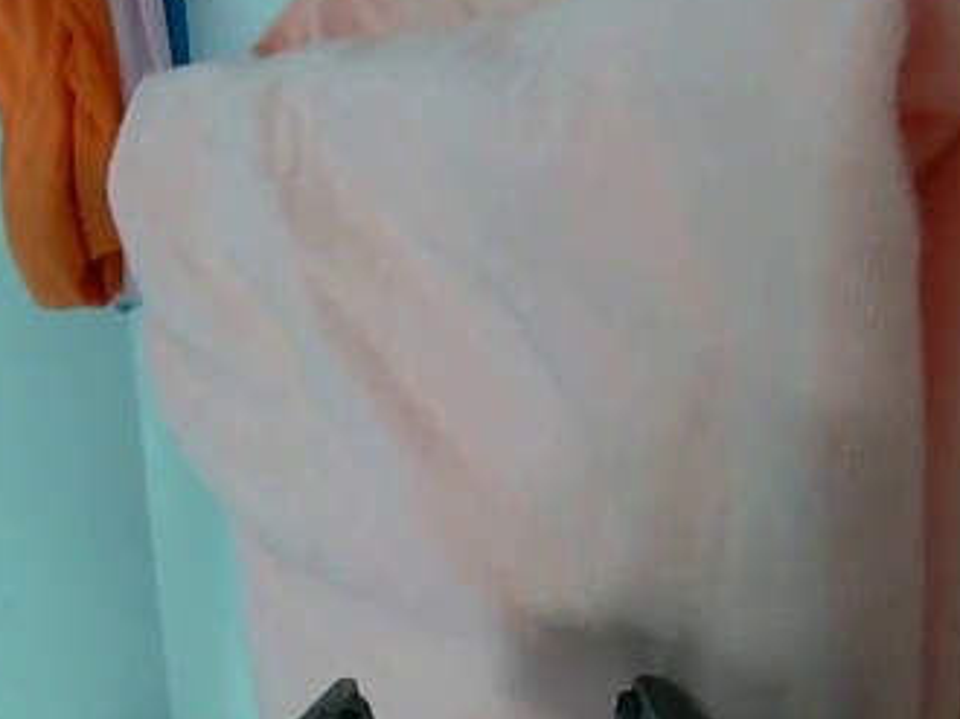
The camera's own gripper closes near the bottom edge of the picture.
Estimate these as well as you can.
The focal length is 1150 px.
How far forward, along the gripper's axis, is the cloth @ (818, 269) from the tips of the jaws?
Still 0.5 centimetres.
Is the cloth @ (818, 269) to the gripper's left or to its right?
I'm going with right.
